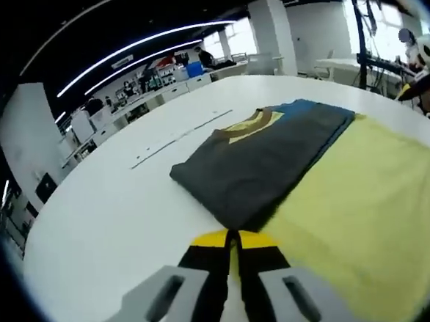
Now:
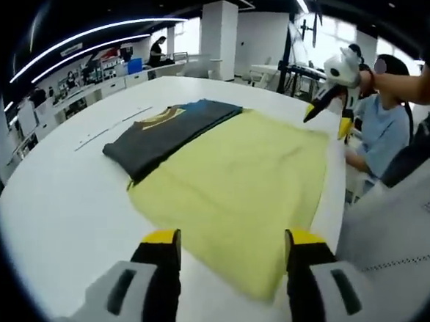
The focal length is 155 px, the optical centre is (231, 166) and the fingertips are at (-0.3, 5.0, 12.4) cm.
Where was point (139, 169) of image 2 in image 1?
[248, 219]
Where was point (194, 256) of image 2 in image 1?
out of view
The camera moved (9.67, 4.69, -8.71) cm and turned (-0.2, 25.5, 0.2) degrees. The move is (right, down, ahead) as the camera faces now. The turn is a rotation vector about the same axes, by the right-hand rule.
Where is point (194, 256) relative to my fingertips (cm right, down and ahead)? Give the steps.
In image 1: out of view, so can't triangulate
Depth ~ 13.5 cm
Right of the camera ~ -3.8 cm
Down from the camera ~ 9.1 cm
Offset = (right, down, depth) - fingertips = (-3.8, 9.1, 13.5) - (-0.3, 5.0, 12.4) = (-3.5, 4.1, 1.1) cm
Between the fingers? no
